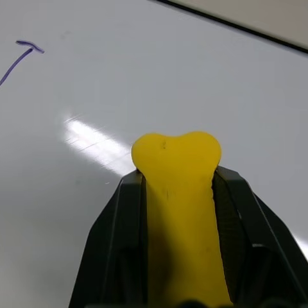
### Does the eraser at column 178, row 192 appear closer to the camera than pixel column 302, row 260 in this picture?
No

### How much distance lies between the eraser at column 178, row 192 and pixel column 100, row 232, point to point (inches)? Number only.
1.3

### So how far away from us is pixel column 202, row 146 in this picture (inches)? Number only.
3.9

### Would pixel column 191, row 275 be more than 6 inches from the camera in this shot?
No

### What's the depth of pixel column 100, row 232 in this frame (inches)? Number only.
2.6

